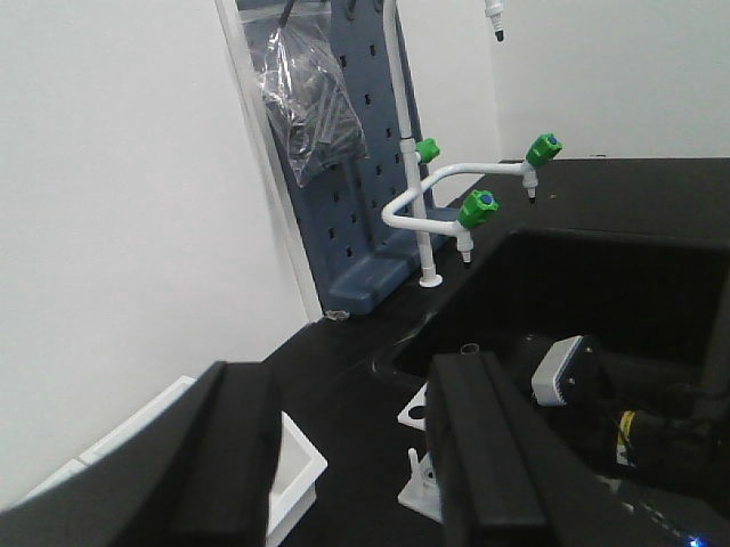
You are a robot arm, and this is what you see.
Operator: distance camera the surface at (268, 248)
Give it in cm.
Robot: Looking through the camera, the surface at (268, 248) is about 92.8 cm away.
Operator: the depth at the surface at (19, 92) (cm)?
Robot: The camera sees the surface at (19, 92) at a depth of 61.4 cm.
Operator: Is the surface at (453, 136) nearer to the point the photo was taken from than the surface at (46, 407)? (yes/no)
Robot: no
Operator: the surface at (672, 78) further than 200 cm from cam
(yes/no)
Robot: no
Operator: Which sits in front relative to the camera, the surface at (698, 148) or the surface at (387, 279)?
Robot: In this photo, of the surface at (698, 148) and the surface at (387, 279), the one closer to the camera is the surface at (387, 279).
